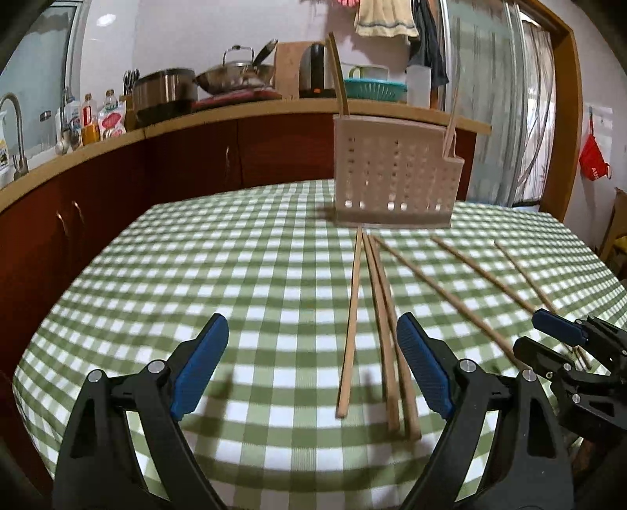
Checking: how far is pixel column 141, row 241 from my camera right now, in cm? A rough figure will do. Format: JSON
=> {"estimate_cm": 31}
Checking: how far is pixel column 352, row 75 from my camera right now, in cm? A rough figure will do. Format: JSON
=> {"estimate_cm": 79}
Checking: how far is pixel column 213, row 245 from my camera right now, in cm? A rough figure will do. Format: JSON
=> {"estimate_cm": 29}
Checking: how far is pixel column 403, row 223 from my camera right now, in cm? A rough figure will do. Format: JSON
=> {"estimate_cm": 32}
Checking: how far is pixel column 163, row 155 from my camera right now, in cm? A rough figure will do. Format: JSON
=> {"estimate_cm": 65}
